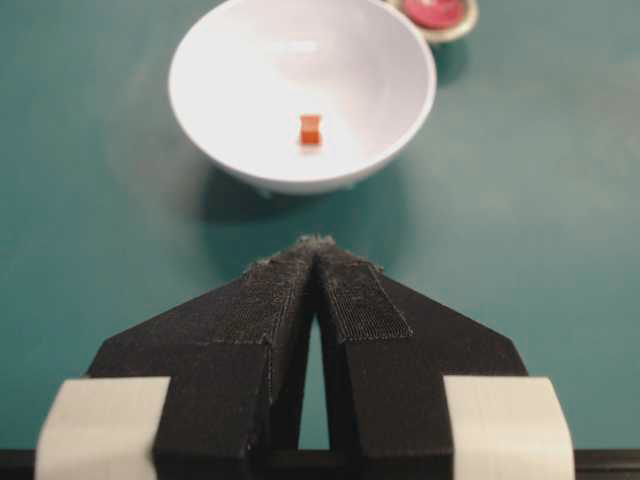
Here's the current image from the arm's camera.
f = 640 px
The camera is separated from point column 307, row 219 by 324 mm.
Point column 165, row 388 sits 78 mm from the camera.
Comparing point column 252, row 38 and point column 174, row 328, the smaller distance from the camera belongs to point column 174, row 328.
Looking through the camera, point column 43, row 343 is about 282 mm away.
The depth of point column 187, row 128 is 279 mm.
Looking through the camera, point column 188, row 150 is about 355 mm away.
